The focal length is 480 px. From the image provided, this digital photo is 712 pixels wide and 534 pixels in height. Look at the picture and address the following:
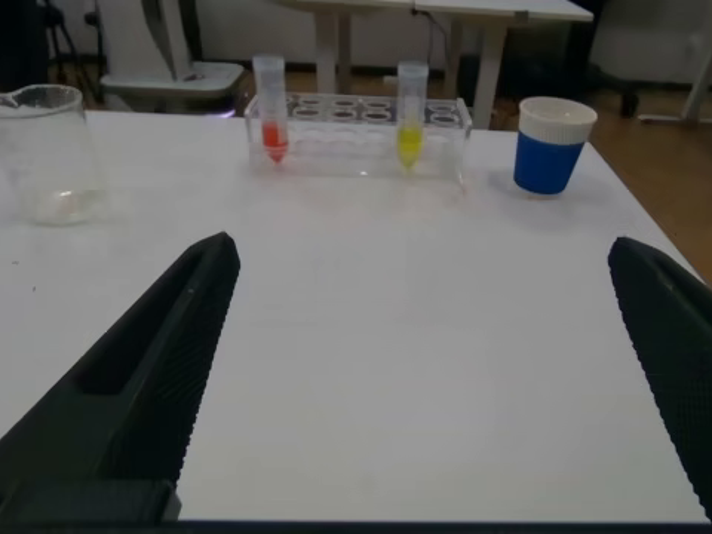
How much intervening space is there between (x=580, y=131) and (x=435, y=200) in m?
0.161

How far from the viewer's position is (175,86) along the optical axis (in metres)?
2.135

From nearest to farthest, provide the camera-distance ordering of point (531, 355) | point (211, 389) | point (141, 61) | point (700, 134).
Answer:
point (211, 389), point (531, 355), point (141, 61), point (700, 134)

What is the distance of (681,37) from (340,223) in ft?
12.435

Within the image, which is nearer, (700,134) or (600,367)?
(600,367)

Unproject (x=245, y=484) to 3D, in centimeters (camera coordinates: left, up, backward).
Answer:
(6.0, -11.9, -26.6)

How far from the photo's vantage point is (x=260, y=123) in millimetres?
559

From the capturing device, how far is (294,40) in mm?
3371

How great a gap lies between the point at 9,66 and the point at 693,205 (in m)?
3.323

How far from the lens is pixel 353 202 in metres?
0.510

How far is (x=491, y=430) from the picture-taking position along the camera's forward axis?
29.1 centimetres

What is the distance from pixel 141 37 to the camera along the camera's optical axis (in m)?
2.063

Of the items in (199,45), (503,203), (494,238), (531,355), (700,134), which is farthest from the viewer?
(199,45)

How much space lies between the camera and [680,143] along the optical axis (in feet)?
8.259

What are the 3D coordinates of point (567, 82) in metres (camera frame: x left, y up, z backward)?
(-1.354, 1.181, -2.993)

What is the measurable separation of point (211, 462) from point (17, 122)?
1.053 feet

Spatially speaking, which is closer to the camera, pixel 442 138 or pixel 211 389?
pixel 211 389

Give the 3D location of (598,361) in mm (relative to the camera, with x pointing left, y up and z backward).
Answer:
(-176, -68, -337)

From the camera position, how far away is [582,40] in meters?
2.930

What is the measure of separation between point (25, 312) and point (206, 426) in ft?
0.603

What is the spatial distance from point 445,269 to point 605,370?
152 millimetres

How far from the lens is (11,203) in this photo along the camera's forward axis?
19.52 inches

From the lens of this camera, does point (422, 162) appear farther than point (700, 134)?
No
